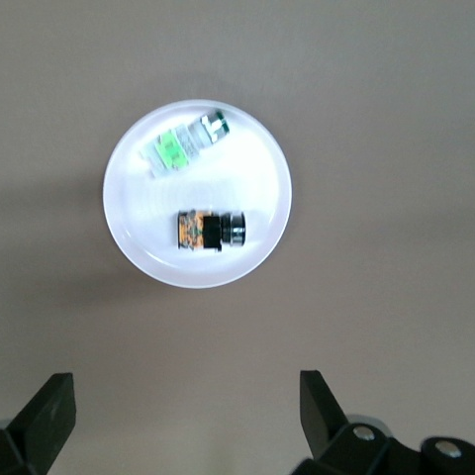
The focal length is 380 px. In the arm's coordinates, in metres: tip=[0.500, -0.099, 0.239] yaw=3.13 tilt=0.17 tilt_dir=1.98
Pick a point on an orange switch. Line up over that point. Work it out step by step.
Orange switch: at (210, 231)
Going straight down, the gripper lands at: (182, 240)
Gap right in the picture ~ 0.027 m
Gap up in the picture ~ 0.009 m
Picture right, in the arm's axes = (cos(yaw), sin(yaw)) = (cos(3.13), sin(3.13)) = (-1.000, 0.012)
Picture up, in the arm's axes = (-sin(yaw), cos(yaw)) = (-0.012, -1.000)
Move = gap right * picture right + gap up * picture up = 0.027 * (-1.000, 0.012) + 0.009 * (-0.012, -1.000) = (-0.027, -0.009) m
Goal = tip + move = (0.500, -0.099) + (-0.027, -0.009) = (0.473, -0.108) m
Length of the move = sqrt((-0.027)**2 + (-0.009)**2) = 0.028 m
Lined up already (within 0.02 m)? 0.028 >= 0.02, so no
